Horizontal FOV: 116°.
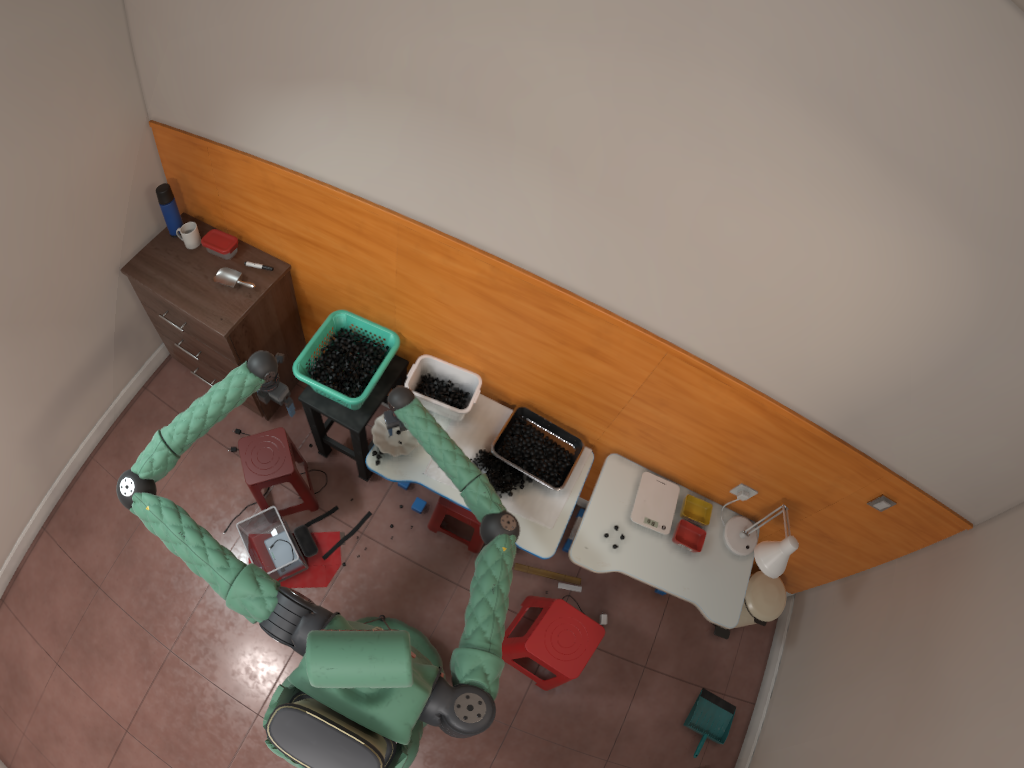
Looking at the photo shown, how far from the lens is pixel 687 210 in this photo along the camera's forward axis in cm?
107.1

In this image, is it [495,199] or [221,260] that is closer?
[495,199]

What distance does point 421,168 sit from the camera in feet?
4.248

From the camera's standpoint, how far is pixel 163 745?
144.1 cm

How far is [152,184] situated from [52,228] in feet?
1.780

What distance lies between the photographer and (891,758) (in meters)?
1.098

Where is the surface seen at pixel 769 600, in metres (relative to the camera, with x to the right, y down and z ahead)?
(1.175, 0.988, 1.967)

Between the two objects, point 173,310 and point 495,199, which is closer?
point 495,199

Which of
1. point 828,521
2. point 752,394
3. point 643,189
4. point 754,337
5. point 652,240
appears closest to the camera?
point 643,189

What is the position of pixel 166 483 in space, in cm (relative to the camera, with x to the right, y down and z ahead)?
(-169.4, 48.8, 205.8)

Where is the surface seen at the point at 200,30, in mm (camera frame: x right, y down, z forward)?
(-993, -1127, 1125)

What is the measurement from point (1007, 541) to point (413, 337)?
94.69 inches

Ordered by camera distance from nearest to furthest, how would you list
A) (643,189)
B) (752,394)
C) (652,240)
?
1. (643,189)
2. (652,240)
3. (752,394)

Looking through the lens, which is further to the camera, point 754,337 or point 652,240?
point 754,337

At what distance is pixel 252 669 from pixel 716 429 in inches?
82.67

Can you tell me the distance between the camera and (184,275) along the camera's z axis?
177.3cm

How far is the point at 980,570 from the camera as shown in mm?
1195

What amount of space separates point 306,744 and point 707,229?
1406 mm

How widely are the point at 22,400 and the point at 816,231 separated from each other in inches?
113.02

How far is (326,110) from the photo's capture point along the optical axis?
49.02 inches

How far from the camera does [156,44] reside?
1.213 meters

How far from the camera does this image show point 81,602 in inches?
64.59

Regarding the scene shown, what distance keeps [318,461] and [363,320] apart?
822mm
